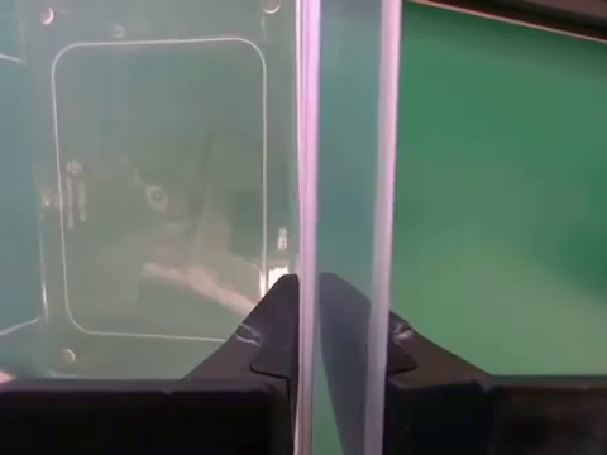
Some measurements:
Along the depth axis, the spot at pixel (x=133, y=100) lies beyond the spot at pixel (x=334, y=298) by 116 mm.
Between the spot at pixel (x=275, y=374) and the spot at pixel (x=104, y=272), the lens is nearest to the spot at pixel (x=275, y=374).
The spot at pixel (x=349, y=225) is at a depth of 211 mm.
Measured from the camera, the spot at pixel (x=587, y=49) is 197 mm away.
